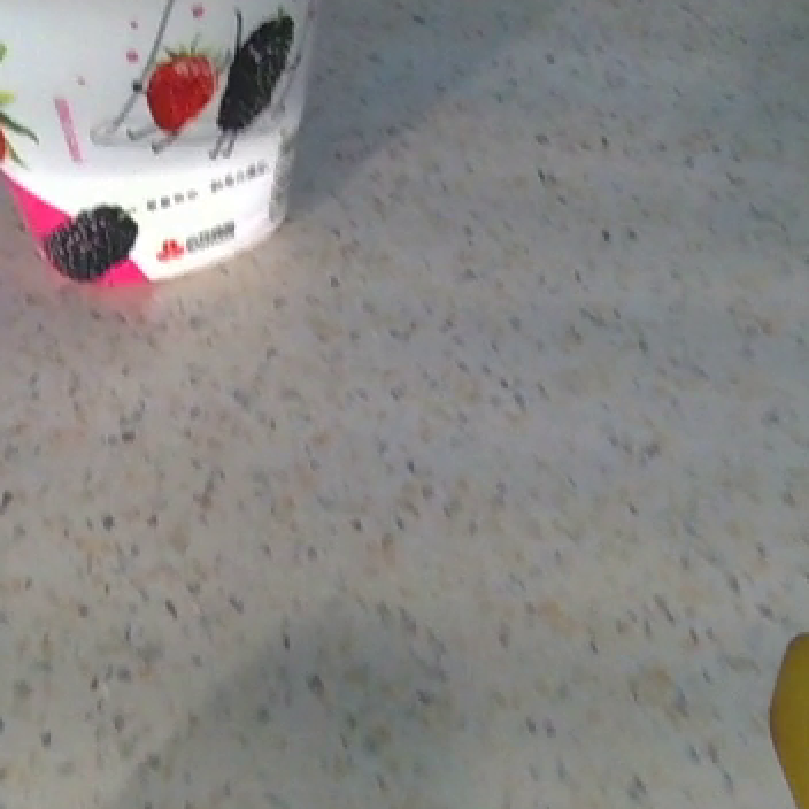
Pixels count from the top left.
Question: Checking alignment with the yogurt cup at <127, 47>: does the arm go left or right?
a) left b) right
Answer: a

Question: Need the vertical delta between the gripper's pointing axis and the yogurt cup at <127, 47> in tool coordinates.
a) 5.1 cm down b) 5.1 cm up
Answer: b

Question: Compute the distance along the gripper's forward axis from the finger tips to the yogurt cup at <127, 47>.
a) 9.5 cm b) 99.3 cm c) 45.4 cm d) 20.8 cm
Answer: a

